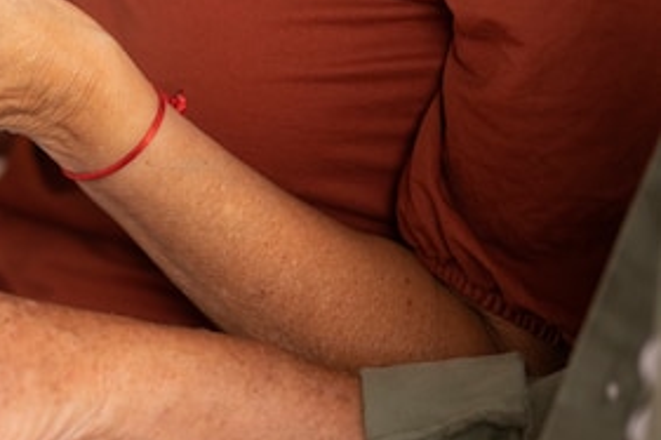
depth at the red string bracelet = 117.4 cm
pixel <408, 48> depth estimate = 120.5 cm
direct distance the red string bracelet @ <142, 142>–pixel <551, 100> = 16.4 cm
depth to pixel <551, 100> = 112.4 cm
